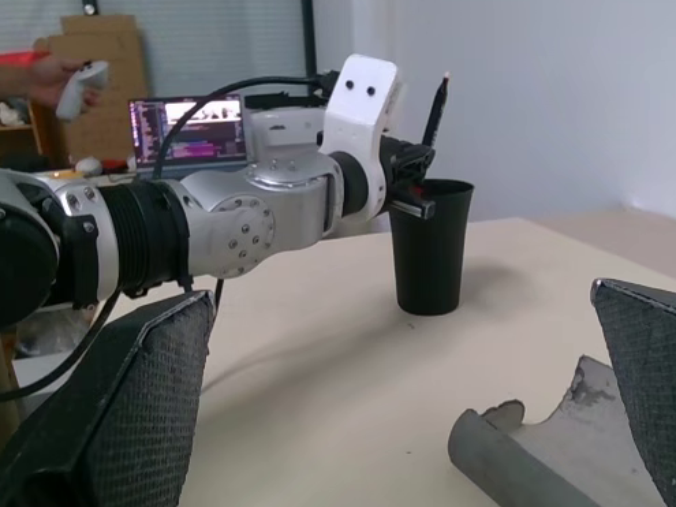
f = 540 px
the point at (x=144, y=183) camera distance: 30 centimetres
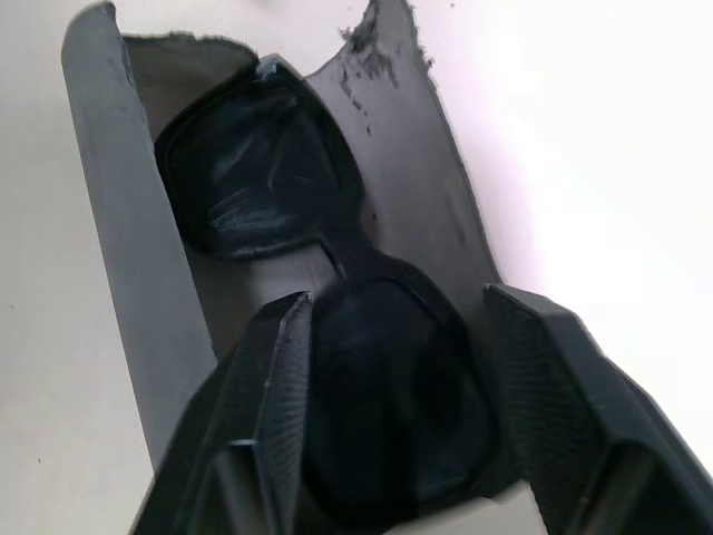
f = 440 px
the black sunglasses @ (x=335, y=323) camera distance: 12 centimetres
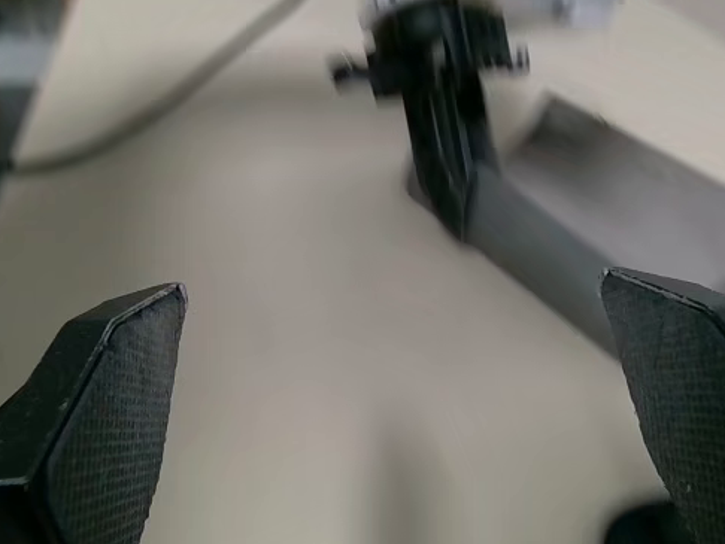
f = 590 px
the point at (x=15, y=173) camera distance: 28 centimetres
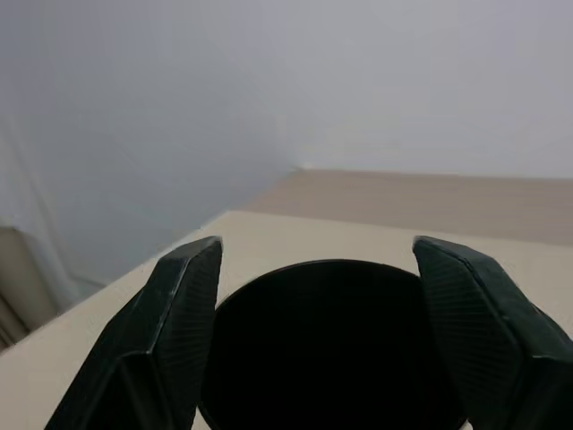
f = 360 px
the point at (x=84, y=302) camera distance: 34 centimetres
